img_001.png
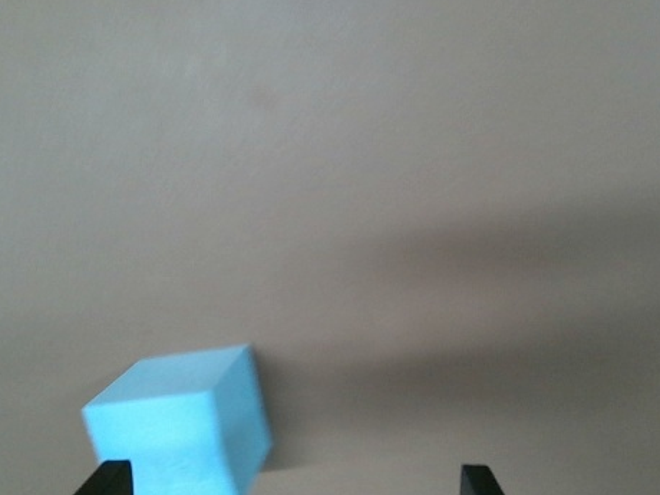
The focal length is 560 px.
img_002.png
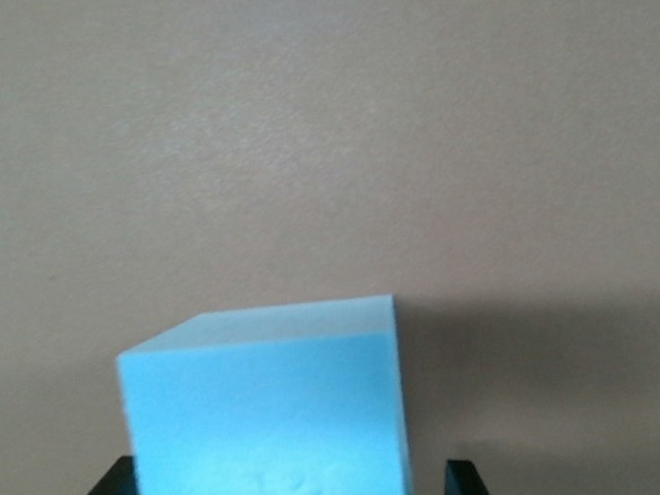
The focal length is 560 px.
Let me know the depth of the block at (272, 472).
roughly 0.119 meters
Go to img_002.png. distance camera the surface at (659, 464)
roughly 0.165 meters
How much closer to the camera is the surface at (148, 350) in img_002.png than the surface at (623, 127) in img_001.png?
0.136 meters
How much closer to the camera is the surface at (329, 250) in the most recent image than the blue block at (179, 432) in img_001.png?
0.068 meters
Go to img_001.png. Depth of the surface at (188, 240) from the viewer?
roughly 0.295 meters
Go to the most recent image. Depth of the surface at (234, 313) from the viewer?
roughly 0.168 meters
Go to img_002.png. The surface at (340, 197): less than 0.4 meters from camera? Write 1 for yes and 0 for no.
1
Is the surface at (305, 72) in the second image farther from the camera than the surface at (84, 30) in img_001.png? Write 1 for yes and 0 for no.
0
